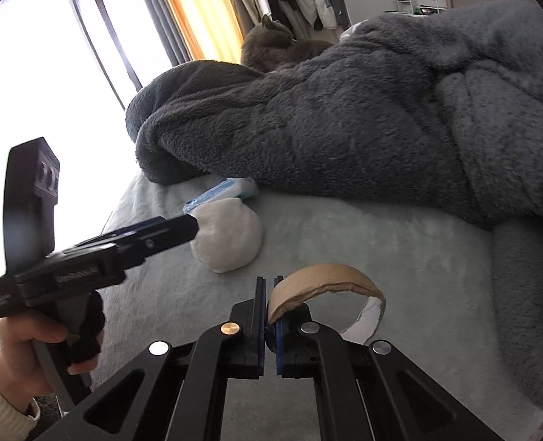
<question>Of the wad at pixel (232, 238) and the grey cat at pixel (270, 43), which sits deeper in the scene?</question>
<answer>grey cat</answer>
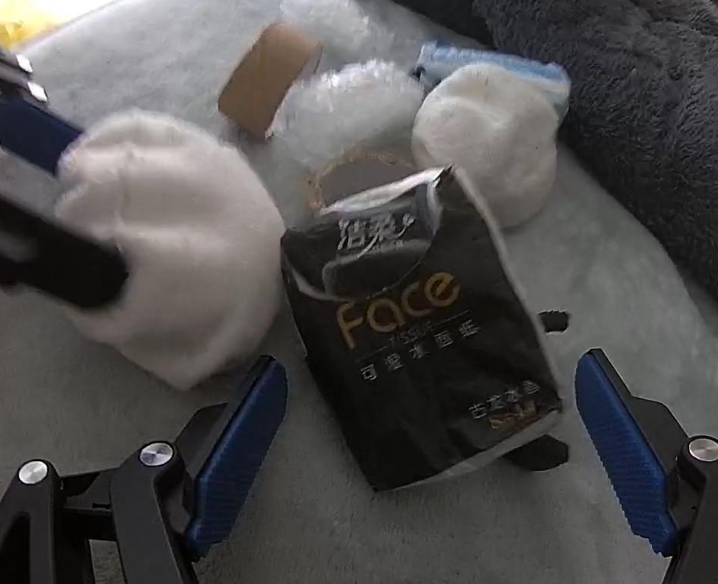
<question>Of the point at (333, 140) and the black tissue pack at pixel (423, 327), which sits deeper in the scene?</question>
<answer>point at (333, 140)</answer>
